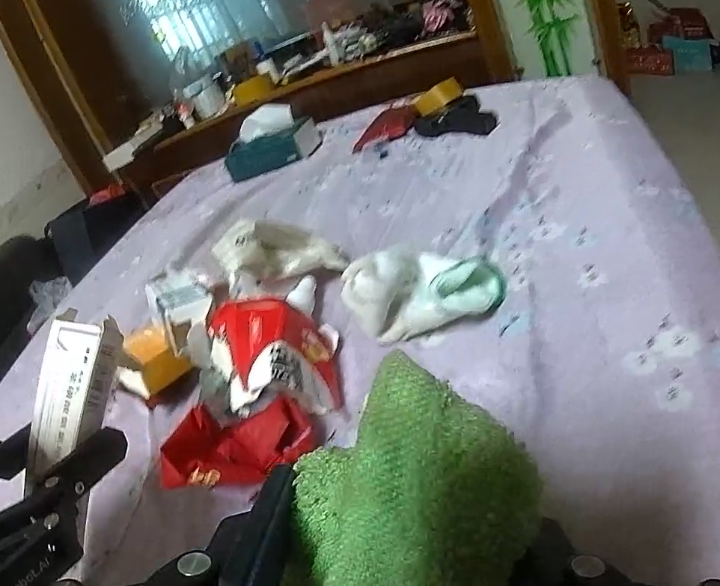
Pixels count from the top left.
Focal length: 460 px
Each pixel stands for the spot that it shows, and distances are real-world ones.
[INFO] the spot at pixel 420,147 ↔ the spot at pixel 213,150 distance: 80.8 cm
[INFO] the spot at pixel 416,326 range from camera: 27.6 cm
[INFO] lens-to-spot at pixel 420,147 distance: 57.1 cm
[INFO] the spot at pixel 213,150 distance from viewpoint: 118.6 cm
